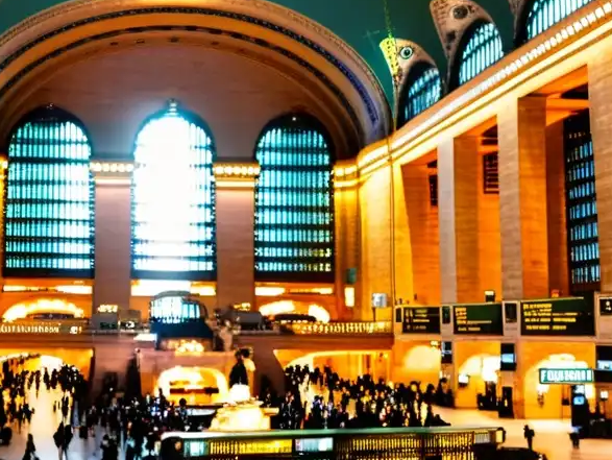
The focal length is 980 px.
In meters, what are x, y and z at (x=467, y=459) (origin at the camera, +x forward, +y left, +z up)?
(16.88, -2.73, -3.88)

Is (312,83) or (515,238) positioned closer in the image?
(515,238)

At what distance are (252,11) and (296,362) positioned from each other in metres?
18.3

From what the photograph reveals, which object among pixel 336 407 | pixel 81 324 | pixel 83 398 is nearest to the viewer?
pixel 336 407

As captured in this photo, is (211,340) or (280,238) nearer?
(211,340)

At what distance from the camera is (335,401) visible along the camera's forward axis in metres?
38.0

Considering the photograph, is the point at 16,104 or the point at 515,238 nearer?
the point at 515,238

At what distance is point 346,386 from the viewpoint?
41.1 m

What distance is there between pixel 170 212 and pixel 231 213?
3.56 m

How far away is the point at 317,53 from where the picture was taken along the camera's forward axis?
48.3m

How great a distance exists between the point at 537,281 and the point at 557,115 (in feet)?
25.1

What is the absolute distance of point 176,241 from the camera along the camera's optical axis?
178 feet

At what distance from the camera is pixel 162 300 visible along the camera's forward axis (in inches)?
2076

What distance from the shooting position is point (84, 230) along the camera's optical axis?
5348cm

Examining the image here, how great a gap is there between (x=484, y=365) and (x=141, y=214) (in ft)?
77.1

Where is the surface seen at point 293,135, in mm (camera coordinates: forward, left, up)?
(55160, 716, 5357)

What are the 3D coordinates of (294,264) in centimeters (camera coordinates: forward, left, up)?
(5513, 66, -193)

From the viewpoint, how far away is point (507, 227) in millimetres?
33840

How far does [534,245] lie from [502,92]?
547 cm

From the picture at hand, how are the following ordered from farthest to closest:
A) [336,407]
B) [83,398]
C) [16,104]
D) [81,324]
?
1. [16,104]
2. [81,324]
3. [83,398]
4. [336,407]

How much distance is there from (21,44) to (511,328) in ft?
86.6

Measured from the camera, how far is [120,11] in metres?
46.7

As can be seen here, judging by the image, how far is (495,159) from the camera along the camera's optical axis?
1705 inches
